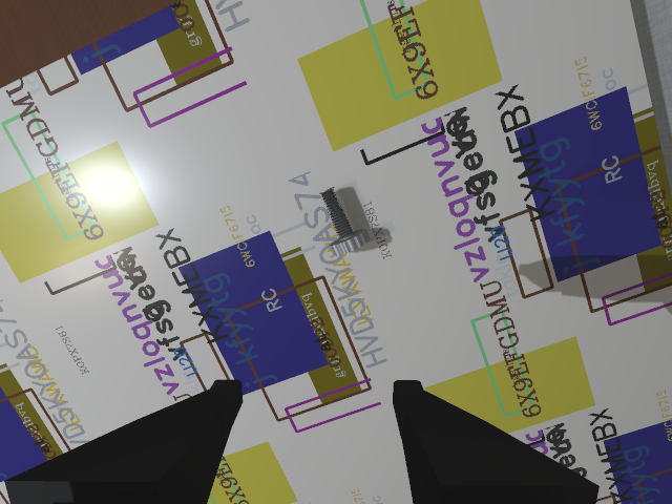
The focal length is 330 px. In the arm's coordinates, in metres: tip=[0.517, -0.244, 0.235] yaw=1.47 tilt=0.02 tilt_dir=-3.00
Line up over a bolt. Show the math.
Bolt: at (342, 227)
Spot straight below the gripper: (334, 255)
Error right in the picture ≈ 0.009 m
Error up in the picture ≈ 0.032 m
Picture right, in the arm's axes = (cos(yaw), sin(yaw)) = (cos(1.47), sin(1.47)) = (0.101, 0.995)
Picture up, in the arm's axes = (-sin(yaw), cos(yaw)) = (-0.995, 0.101)
Move = error right · picture right + error up · picture up = 0.009 · (0.101, 0.995) + 0.032 · (-0.995, 0.101) = (-0.031, 0.012) m
Target = tip + move = (0.517, -0.244) + (-0.031, 0.012) = (0.486, -0.232) m
Length of the move = √((-0.031)² + 0.012²) = 0.033 m
Lined up before moving (within 0.02 m)? 0.033 ≥ 0.02, so no
